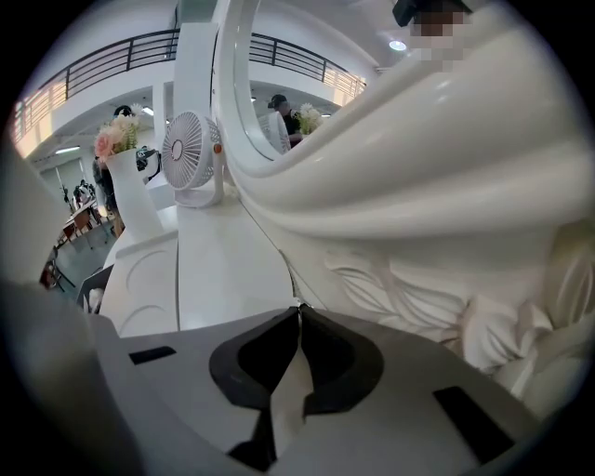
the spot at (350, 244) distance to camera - 3 in
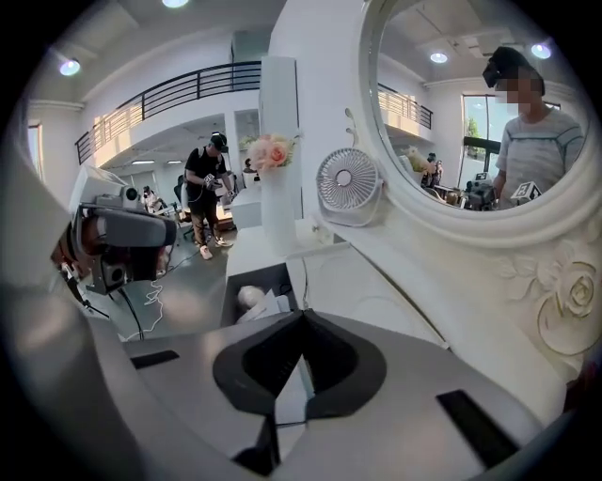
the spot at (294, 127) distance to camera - 35 in
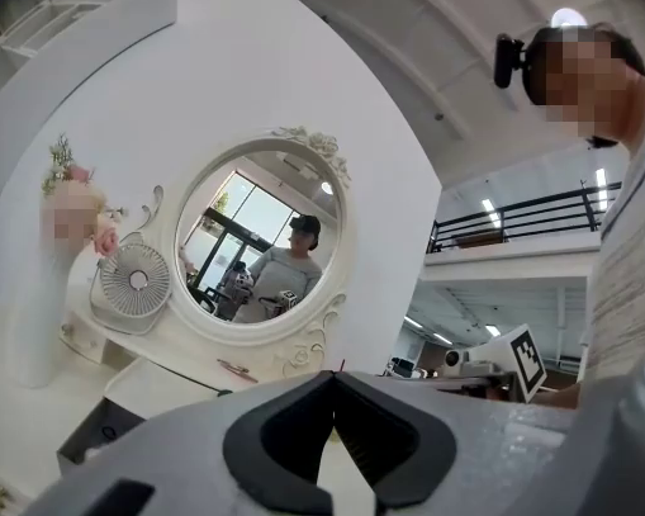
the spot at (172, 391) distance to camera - 10 in
